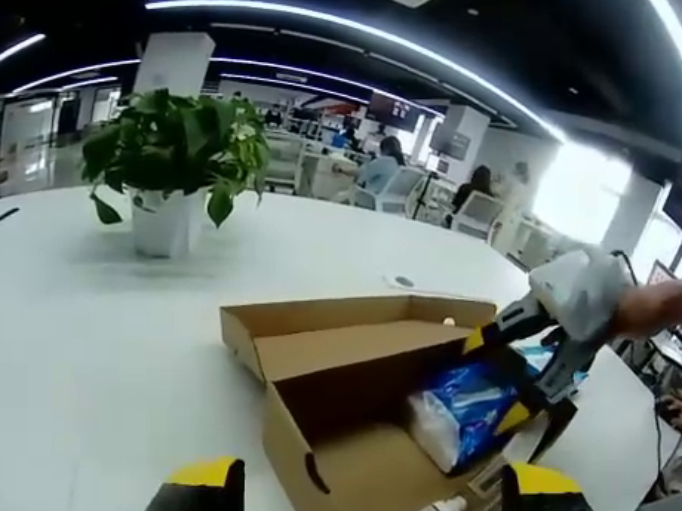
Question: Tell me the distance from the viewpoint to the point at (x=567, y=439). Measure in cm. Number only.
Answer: 30.4

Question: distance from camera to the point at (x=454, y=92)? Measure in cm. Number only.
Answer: 490.9

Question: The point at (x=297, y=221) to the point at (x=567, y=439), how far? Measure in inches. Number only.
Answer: 30.4

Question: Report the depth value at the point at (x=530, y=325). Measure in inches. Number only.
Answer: 10.6

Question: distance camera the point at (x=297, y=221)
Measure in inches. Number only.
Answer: 32.8

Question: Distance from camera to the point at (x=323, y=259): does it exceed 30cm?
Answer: Yes.

